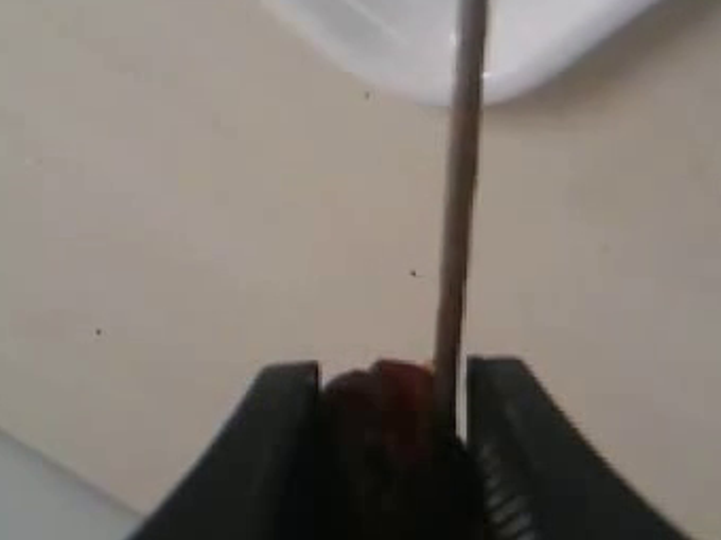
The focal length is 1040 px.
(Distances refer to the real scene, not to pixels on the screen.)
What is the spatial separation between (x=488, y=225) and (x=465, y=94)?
43 mm

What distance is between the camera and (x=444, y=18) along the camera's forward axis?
20.4 centimetres

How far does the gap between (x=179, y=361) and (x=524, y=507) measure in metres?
0.243

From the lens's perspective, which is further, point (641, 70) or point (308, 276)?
point (308, 276)

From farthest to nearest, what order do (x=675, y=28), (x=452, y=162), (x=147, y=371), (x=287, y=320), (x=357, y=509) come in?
(x=147, y=371)
(x=287, y=320)
(x=452, y=162)
(x=675, y=28)
(x=357, y=509)

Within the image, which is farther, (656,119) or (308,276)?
(308,276)

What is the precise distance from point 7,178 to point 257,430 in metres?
0.214

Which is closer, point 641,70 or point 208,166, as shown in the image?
point 641,70

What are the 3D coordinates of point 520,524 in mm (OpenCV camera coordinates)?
(14, 22, 95)

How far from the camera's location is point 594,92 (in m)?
0.208

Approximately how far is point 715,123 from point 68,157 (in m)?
0.163

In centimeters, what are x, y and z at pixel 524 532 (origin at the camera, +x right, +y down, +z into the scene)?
(1.4, 2.2, 9.3)

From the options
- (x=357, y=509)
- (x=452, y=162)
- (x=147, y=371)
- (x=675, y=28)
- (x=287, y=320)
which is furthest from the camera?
(x=147, y=371)

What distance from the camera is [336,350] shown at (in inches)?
11.65

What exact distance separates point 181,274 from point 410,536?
0.188m

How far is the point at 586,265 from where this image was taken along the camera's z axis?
0.792ft

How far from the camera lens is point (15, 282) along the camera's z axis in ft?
1.066

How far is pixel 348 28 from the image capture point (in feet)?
0.682

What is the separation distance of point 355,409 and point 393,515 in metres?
0.012

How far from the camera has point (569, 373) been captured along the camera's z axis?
0.269 metres

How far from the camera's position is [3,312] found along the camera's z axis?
339 mm

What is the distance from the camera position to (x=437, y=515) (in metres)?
0.117

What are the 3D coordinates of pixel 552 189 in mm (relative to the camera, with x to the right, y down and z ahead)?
(42, -18, 229)
